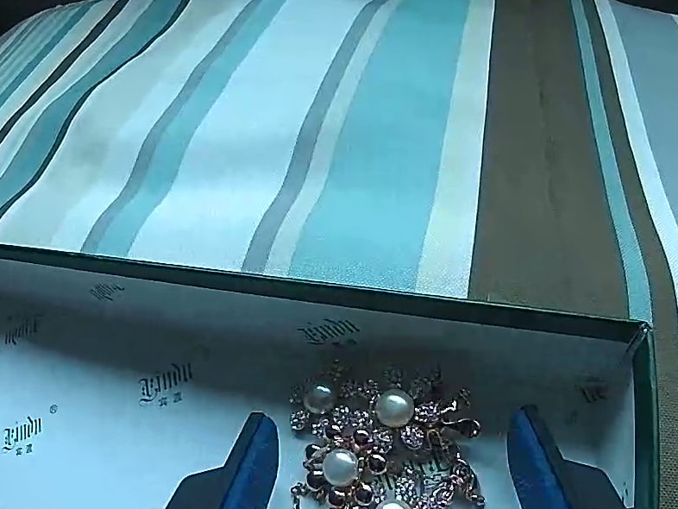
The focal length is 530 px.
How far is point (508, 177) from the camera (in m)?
0.20
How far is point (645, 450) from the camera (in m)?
0.10
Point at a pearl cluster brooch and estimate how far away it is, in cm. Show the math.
Pixel: (385, 463)
Edges: (306, 470), (464, 459)
Apparent size = sqrt((464 - 306)^2 + (470 - 459)^2) = 158 px
Physical size ≈ 4.0 cm
Distance from the camera = focal length * physical size / apparent size = 530 * 4.0 / 158 = 13.4 cm
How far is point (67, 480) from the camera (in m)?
0.13
